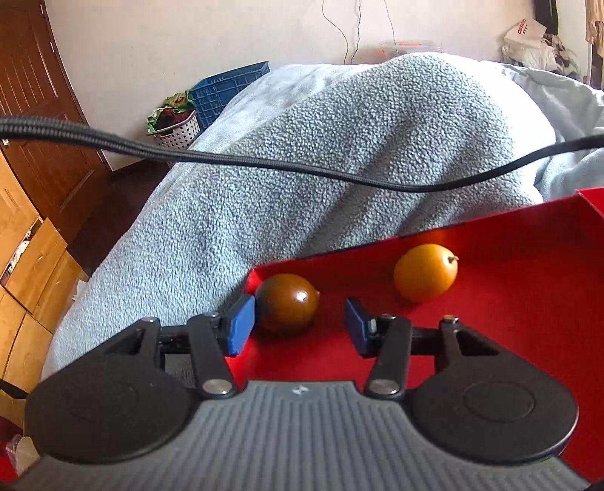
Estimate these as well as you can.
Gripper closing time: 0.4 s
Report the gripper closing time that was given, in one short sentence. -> The gripper closing time is 0.4 s.
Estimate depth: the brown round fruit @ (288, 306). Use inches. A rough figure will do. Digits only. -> 6
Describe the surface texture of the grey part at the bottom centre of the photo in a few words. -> ribbed with parallel ridges
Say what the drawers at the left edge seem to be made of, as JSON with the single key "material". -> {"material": "wood"}
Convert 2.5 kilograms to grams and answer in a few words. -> 2500 grams
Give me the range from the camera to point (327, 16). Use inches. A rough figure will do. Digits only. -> 52
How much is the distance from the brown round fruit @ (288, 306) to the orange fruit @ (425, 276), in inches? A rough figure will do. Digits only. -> 3
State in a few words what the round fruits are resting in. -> a red tray or box
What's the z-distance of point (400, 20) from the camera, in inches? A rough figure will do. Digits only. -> 51
